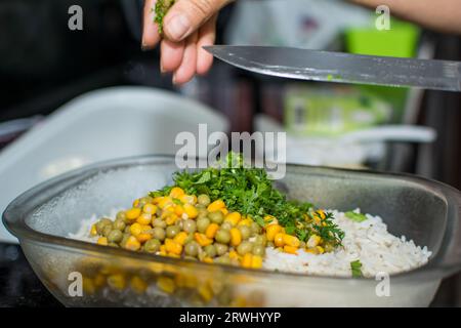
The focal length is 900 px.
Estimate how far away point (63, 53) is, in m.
1.143
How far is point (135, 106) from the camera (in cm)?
98.6
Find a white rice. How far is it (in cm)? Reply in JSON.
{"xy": [336, 261], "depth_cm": 51.1}
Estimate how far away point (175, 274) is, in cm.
46.8
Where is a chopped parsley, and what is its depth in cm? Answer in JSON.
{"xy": [257, 200], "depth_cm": 53.9}
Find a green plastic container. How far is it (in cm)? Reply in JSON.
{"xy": [385, 47], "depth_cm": 110.4}
